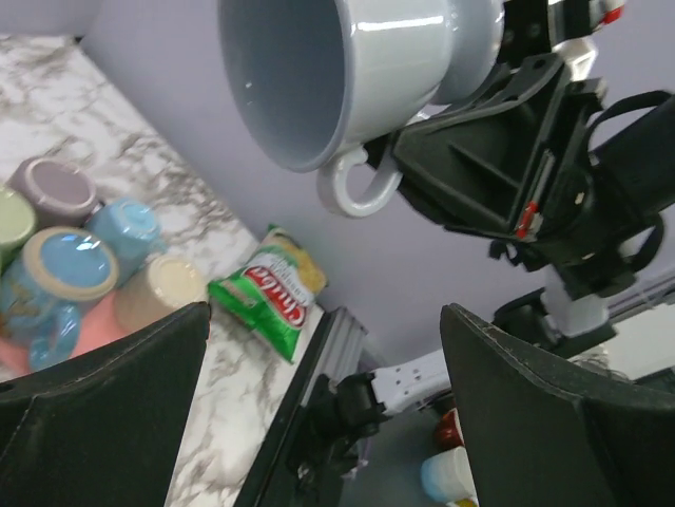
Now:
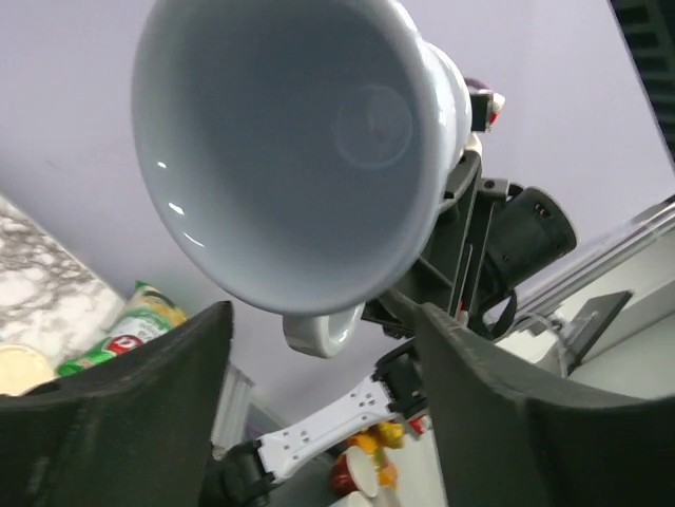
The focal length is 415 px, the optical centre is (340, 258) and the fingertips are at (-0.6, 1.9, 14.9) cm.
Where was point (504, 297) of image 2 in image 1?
[645, 227]
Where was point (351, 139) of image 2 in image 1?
out of view
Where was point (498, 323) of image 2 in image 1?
[638, 256]
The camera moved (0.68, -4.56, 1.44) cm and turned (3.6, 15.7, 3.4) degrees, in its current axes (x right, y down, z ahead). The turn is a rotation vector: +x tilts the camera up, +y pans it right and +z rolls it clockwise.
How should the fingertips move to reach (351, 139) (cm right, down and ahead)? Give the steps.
Same point in image 1: out of view, so can't triangulate
Estimated depth ≈ 13.1 cm
Right of the camera = (x - centre x) · depth / focal length = (351 - 340) · 13.1 / 415 = 0.3 cm
Down from the camera = (y - centre y) · depth / focal length = (139 - 258) · 13.1 / 415 = -3.8 cm
Offset = (right, down, depth) - fingertips = (0.3, -3.8, 13.1) - (-0.6, 1.9, 14.9) = (0.9, -5.7, -1.8) cm
Between the fingers? no
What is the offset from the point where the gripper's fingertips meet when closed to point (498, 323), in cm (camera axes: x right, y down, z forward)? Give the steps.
Same point in image 1: (638, 256)
Lens distortion: small
Without the rotation = (638, 256) rotated by (-3.6, -15.7, -3.4) degrees = (491, 269)
Parallax in y = 269 - 323 = -54 px
Pixels from centre = 269 - 258 = 11 px
Depth = (focal length · move down - pixels from centre · move ahead) / parallax = (415 · (-4.56) - 11 · 1.44) / (-54) = (-1892.4 - 15.84) / (-54) = -1908.24 / (-54) = 35.3 cm
Right of the camera = (x - centre x) · depth / focal length = (498 - 340) · 35.3 / 415 = 13.4 cm
Down from the camera = (y - centre y) · depth / focal length = (323 - 258) · 35.3 / 415 = 5.5 cm
Offset = (right, down, depth) - fingertips = (13.4, 5.5, 35.3) - (-0.6, 1.9, 14.9) = (14.0, 3.6, 20.4) cm
Between the fingers? no
